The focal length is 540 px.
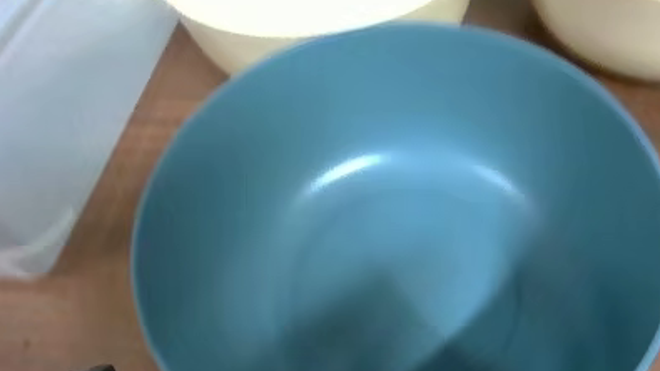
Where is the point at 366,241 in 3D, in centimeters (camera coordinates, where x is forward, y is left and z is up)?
(23.5, -1.7, -2.4)

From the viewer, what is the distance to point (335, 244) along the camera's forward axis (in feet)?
0.775

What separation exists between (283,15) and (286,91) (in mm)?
130

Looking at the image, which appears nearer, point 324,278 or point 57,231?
point 324,278

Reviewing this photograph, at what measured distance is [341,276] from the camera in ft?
0.746

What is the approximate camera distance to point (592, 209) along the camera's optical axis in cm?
19.2

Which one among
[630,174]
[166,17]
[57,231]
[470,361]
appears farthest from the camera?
[166,17]

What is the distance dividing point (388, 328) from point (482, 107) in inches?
3.89

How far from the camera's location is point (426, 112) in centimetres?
23.6

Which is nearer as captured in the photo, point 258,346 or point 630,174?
point 630,174

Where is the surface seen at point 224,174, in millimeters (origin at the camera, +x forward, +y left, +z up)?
(218, 40, 4)

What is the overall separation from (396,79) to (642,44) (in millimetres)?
113

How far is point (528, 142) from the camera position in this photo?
0.216 metres

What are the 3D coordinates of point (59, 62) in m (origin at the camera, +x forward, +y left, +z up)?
(0.261, 0.123, 0.056)

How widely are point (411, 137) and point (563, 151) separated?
6.8cm

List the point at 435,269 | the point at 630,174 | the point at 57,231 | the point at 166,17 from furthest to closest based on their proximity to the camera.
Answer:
the point at 166,17, the point at 57,231, the point at 435,269, the point at 630,174

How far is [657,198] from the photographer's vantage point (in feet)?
0.522

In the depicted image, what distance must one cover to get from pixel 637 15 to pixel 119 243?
25.0cm

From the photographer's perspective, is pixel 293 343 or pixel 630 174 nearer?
pixel 630 174

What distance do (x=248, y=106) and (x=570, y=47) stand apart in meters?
0.171

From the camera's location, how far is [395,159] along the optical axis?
24.8 cm

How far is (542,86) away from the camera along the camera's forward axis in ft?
0.659

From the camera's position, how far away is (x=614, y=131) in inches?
7.02
